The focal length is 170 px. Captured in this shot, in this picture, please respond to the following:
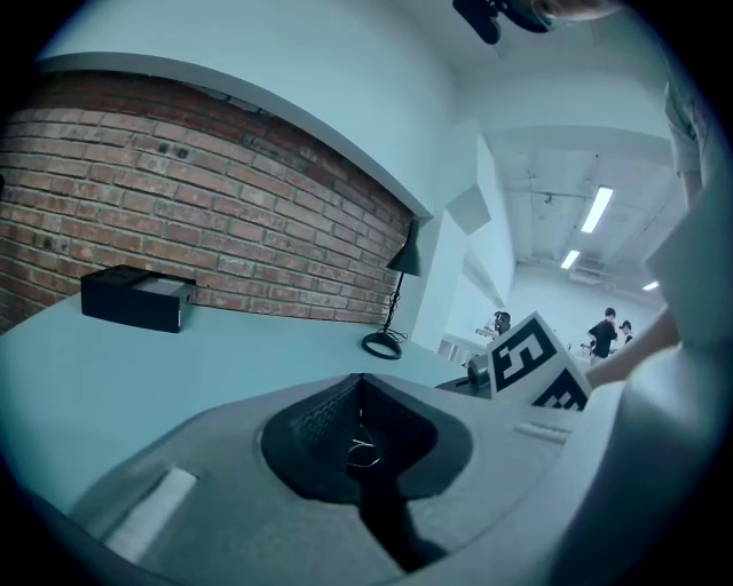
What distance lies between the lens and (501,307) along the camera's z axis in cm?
417.1

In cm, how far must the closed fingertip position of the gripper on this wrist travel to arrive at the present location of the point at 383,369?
39.5

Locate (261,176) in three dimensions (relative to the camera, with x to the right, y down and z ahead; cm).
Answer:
(-34.1, -38.0, 45.8)

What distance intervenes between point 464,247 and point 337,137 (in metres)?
1.016

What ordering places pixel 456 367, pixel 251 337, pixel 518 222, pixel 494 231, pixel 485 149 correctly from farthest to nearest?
pixel 518 222 > pixel 494 231 > pixel 485 149 > pixel 456 367 > pixel 251 337

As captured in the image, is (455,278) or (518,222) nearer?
(455,278)

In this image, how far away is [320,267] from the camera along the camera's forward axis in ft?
2.218

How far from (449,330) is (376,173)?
145.3 cm

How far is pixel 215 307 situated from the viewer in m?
0.457

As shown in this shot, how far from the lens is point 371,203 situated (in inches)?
30.18

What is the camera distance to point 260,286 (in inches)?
21.39

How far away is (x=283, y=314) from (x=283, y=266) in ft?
0.596

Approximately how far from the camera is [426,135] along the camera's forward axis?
0.719 m

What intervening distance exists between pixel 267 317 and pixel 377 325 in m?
0.577

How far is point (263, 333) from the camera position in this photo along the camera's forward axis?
0.438 m

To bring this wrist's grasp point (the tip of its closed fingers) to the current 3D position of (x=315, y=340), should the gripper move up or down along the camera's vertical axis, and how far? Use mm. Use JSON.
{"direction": "down", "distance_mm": 99}

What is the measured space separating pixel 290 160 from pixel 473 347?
1.699 m

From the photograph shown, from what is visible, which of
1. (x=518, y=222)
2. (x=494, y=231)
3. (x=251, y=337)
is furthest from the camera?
(x=518, y=222)

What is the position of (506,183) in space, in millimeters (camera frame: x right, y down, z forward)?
(2206, -1692, 1983)

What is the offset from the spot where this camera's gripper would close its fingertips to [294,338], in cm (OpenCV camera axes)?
(-21.7, 8.5, 37.3)

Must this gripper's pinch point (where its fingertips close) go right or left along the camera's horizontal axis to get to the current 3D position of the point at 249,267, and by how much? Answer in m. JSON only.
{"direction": "left", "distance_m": 0.392}

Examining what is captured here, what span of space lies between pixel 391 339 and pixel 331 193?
62.9 centimetres

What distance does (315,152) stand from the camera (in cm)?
54.2

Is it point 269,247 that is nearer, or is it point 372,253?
point 269,247

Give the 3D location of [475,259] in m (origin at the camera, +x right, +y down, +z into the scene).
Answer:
(1.099, -0.325, 1.534)

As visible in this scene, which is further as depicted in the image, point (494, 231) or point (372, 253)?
point (494, 231)

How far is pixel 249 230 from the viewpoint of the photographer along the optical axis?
0.481 metres
